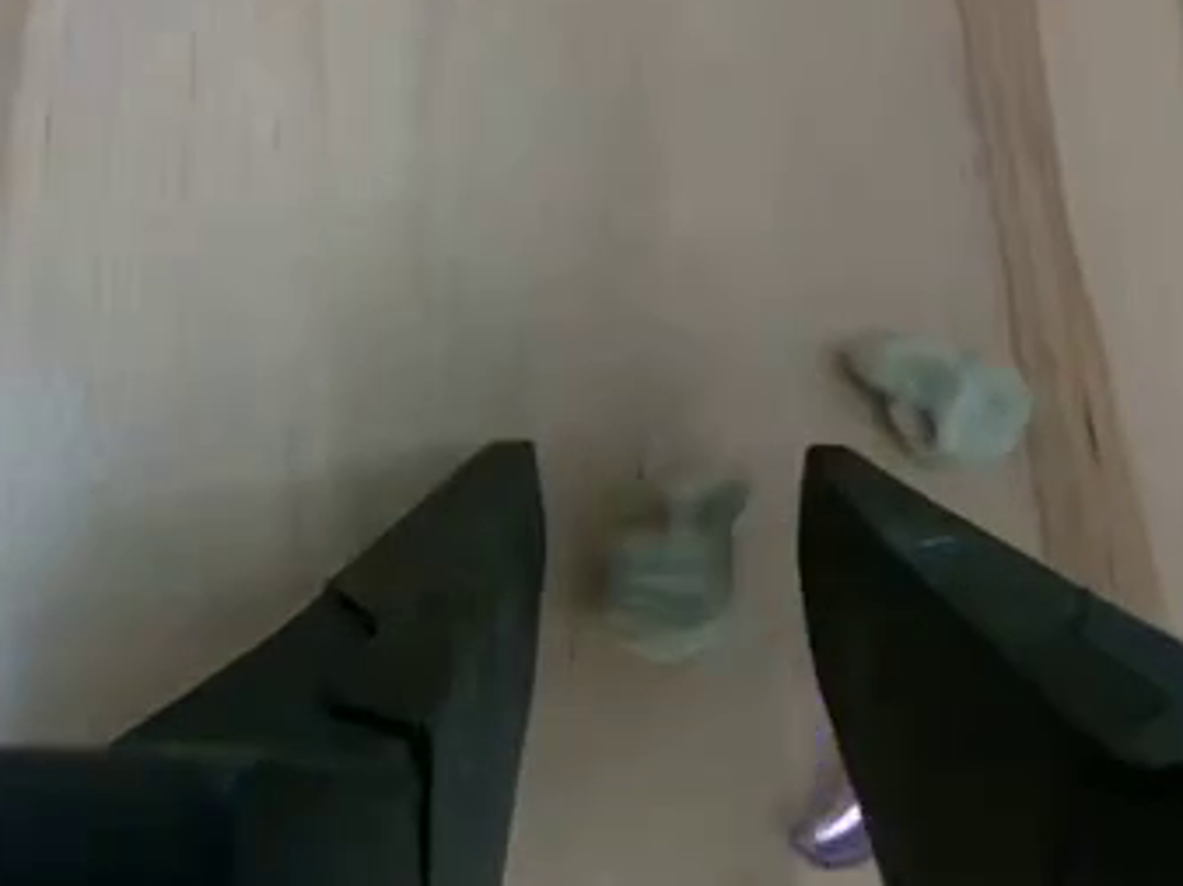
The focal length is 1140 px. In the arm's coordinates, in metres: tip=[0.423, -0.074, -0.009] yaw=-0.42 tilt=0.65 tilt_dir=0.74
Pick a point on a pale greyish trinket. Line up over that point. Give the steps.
Pale greyish trinket: at (673, 565)
Spot straight below the gripper: (694, 514)
Offset right in the image ≈ -0.003 m
Offset up in the image ≈ -0.005 m
Image right, in the arm's axes = (cos(yaw), sin(yaw)) = (cos(-0.42), sin(-0.42)) = (0.913, -0.408)
Image up, in the arm's axes = (-sin(yaw), cos(yaw)) = (0.408, 0.913)
Move = offset right × image right + offset up × image up = -0.003 × (0.913, -0.408) + (-0.005) × (0.408, 0.913) = (-0.005, -0.003) m
New position = tip + move = (0.423, -0.074) + (-0.005, -0.003) = (0.418, -0.077) m
Length of the move = √((-0.005)² + (-0.003)²) = 0.006 m
Lined up before moving (within 0.02 m)? 0.006 < 0.02, so yes
